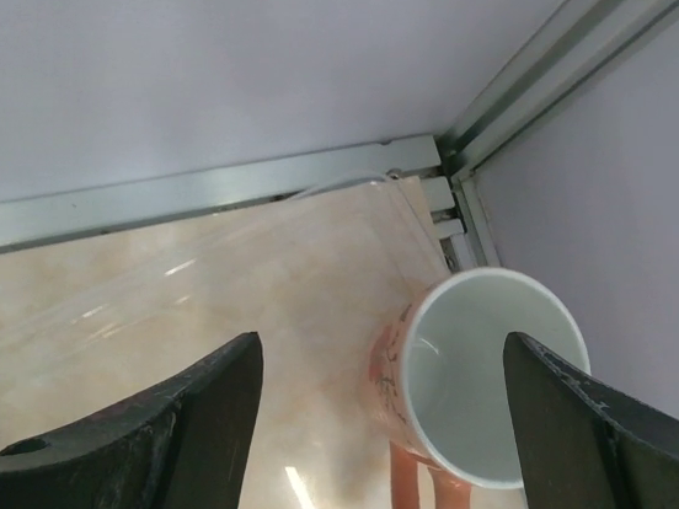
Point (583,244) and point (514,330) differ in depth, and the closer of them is point (514,330).
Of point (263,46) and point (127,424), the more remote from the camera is point (263,46).
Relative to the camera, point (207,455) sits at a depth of 0.104 m.
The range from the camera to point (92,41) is 0.181 m.
